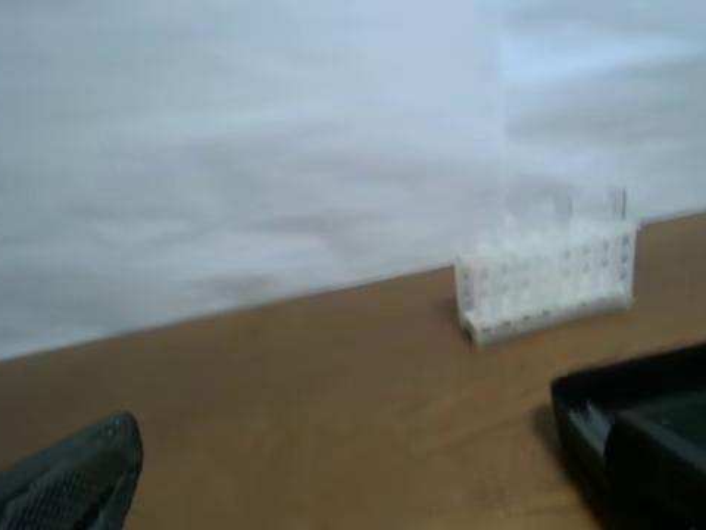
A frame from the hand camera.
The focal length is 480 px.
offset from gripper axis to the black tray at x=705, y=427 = right by 23.3 cm, down by 18.5 cm
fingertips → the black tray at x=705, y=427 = 35.8 cm
